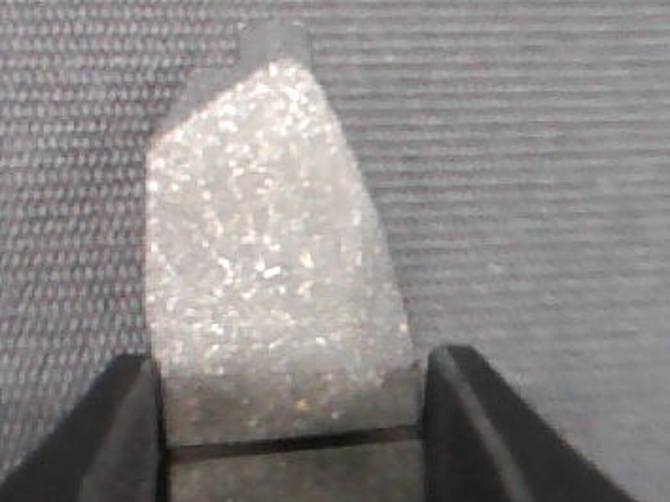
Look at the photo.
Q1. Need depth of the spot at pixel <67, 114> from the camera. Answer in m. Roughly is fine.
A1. Approximately 0.14 m

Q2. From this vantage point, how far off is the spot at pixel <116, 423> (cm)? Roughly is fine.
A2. Approximately 10 cm

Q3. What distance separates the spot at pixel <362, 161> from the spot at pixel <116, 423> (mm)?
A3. Approximately 68 mm

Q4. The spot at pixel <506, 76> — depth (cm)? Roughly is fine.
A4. Approximately 15 cm

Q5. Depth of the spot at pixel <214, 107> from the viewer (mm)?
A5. Approximately 111 mm

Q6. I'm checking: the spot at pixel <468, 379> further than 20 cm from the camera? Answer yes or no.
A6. No

